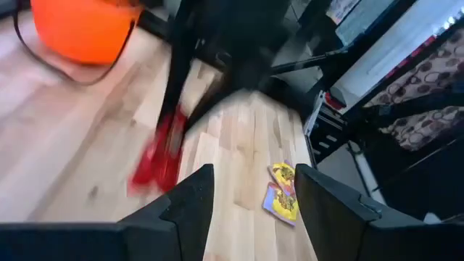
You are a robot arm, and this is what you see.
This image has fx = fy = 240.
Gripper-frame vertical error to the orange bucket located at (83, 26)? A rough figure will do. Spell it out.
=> up by ninety millimetres
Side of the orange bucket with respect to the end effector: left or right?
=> left
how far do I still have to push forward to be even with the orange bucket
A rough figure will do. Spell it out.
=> three hundred twenty-five millimetres
